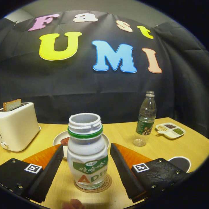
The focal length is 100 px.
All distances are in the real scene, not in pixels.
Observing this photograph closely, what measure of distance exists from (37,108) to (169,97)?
1.170 meters

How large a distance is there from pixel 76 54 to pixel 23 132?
60.9 cm

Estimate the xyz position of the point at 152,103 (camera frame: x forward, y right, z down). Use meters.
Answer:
(0.284, 0.159, -0.006)

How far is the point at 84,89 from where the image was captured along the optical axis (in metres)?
0.592

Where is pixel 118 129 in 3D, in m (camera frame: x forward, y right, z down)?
(0.462, 0.074, 0.139)

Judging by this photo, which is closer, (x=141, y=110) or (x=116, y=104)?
(x=141, y=110)

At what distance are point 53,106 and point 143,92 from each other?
0.672 meters

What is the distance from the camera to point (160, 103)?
0.789 metres

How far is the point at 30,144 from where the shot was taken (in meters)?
0.262

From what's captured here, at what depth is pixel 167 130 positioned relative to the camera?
0.403m

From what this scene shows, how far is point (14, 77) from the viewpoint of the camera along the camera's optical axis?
0.423m

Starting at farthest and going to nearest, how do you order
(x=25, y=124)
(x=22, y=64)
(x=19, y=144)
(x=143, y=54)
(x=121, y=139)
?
(x=143, y=54) → (x=22, y=64) → (x=121, y=139) → (x=25, y=124) → (x=19, y=144)

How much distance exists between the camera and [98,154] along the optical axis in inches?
3.94

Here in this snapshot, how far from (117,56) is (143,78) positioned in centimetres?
28.0

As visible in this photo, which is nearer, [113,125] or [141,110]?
[141,110]

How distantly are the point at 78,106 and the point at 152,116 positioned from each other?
45.1cm

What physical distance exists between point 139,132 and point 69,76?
0.535 meters

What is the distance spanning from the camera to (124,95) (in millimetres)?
673

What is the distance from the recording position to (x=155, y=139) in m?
0.347

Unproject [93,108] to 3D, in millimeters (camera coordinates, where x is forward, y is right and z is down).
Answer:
(623, -73, 27)

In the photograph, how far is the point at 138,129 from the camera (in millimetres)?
310

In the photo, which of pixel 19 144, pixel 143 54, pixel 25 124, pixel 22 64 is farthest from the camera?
pixel 143 54

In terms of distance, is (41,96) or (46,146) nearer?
(46,146)
